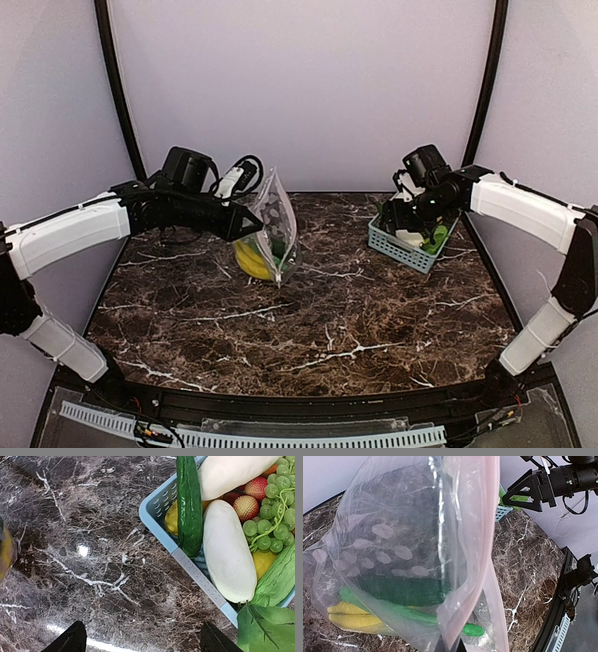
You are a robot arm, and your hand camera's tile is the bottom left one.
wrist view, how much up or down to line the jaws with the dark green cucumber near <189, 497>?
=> up: 5.4 cm
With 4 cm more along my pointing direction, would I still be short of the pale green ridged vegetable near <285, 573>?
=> yes
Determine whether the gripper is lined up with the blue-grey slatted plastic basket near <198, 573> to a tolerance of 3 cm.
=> no
